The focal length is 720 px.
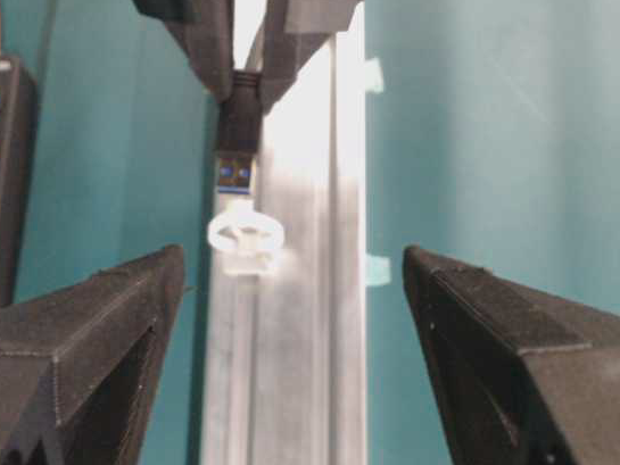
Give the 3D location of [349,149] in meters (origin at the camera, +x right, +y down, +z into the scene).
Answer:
(0.017, -0.035, 0.303)

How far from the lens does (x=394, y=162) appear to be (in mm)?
319

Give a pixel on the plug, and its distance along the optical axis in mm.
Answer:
(236, 151), 214 mm

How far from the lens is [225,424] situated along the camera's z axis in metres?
0.270

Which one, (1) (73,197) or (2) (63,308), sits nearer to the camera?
(2) (63,308)

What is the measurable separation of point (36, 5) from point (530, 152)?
0.239 metres

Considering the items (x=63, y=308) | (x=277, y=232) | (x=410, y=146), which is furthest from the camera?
(x=410, y=146)

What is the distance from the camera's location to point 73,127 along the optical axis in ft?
1.064

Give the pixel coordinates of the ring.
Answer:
(240, 237)

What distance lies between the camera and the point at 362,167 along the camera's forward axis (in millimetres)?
299

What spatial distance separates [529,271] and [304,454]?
0.395 ft

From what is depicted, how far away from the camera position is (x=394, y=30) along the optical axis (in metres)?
0.337

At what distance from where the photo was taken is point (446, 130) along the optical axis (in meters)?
0.324

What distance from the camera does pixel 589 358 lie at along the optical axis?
0.084 m

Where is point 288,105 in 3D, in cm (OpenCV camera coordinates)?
(-0.9, -5.5, 31.2)

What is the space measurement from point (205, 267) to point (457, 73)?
0.145 meters

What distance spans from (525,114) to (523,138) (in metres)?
0.012

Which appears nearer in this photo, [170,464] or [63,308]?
[63,308]

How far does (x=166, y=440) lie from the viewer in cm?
28.5
